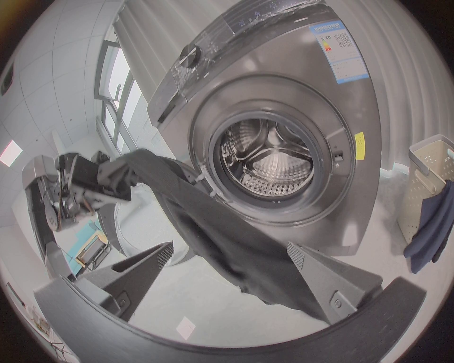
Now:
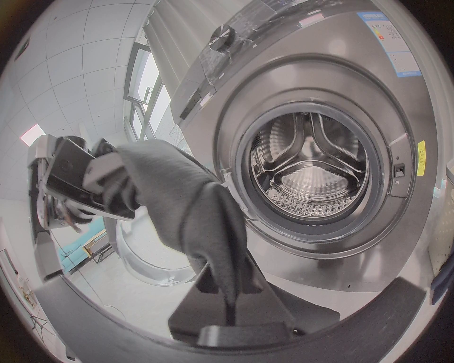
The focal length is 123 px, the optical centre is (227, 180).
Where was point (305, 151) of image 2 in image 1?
[271, 140]
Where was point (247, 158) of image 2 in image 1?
[218, 152]
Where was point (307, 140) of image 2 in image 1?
[271, 131]
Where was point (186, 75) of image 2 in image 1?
[160, 84]
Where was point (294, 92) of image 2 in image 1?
[248, 103]
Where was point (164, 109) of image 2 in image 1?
[135, 103]
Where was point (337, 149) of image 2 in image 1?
[299, 138]
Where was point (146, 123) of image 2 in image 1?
[119, 120]
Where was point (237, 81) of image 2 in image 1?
[204, 94]
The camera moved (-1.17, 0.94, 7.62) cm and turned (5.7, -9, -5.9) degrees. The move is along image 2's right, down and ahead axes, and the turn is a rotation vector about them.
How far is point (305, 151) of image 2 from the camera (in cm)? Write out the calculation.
Same point in image 1: (271, 140)
Lens distortion: too large to triangulate
Depth by eye ≈ 42.2 cm
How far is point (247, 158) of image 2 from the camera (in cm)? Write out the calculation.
Same point in image 1: (218, 152)
Lens distortion: small
With the camera's turn undone = (218, 152) rotated by (-5.7, 9, 5.9) degrees = (240, 165)
Disparity in x = 240 - 247 = -7 px, too small to triangulate
Depth by eye ≈ 30.7 cm
